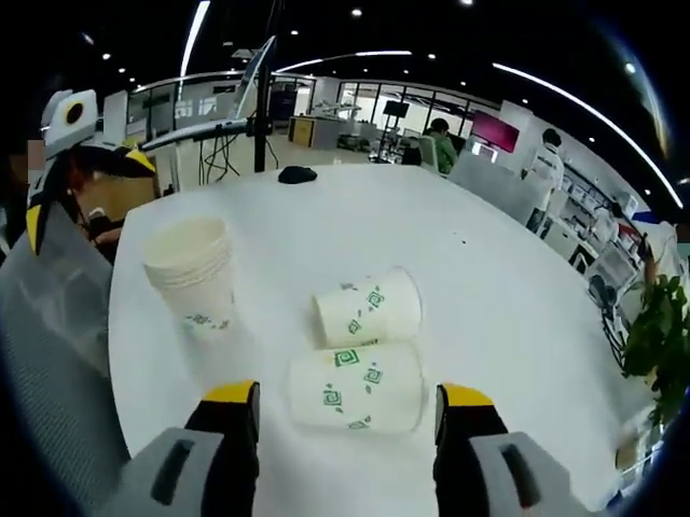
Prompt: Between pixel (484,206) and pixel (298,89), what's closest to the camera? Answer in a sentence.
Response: In the depth comparison of pixel (484,206) and pixel (298,89), the closer one is pixel (484,206).

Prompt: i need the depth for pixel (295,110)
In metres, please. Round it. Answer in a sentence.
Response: Measured from the camera, pixel (295,110) is 4.5m away.

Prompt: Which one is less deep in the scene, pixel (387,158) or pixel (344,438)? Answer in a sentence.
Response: Comparing how far pixel (387,158) and pixel (344,438) are from the camera, the nearer is pixel (344,438).

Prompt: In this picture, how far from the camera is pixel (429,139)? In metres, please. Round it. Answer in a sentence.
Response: By my estimate, pixel (429,139) is 1.7m from the camera.

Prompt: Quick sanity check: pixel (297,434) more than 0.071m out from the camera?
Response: Yes.

